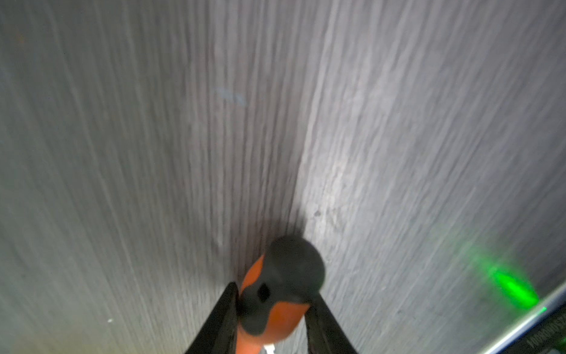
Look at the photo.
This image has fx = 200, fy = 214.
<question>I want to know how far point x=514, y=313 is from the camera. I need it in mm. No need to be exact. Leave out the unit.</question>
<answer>129</answer>
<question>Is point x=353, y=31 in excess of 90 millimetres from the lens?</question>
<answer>Nope.</answer>
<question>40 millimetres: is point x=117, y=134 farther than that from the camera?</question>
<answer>Yep.</answer>
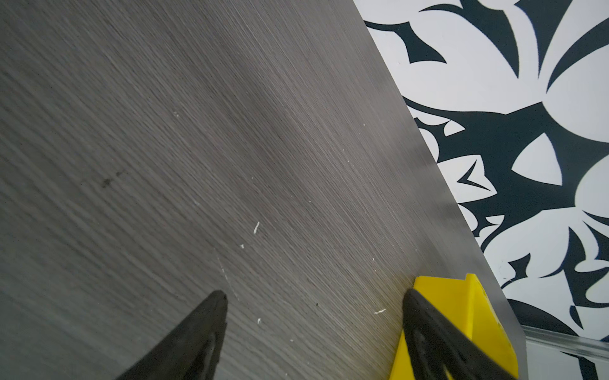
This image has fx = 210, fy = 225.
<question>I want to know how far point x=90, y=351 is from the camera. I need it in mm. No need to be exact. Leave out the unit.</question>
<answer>111</answer>
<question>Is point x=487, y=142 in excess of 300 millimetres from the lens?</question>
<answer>Yep.</answer>
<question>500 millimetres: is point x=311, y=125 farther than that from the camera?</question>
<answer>Nope.</answer>
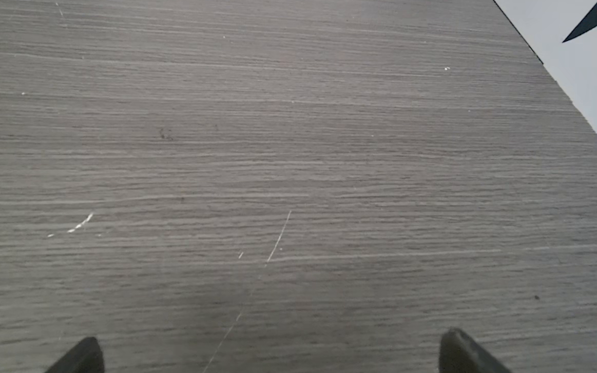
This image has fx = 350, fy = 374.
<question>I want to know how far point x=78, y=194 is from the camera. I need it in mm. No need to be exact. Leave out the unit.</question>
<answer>160</answer>
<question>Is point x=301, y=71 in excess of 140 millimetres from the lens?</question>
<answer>Yep.</answer>
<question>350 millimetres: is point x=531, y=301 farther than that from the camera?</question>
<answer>Nope.</answer>
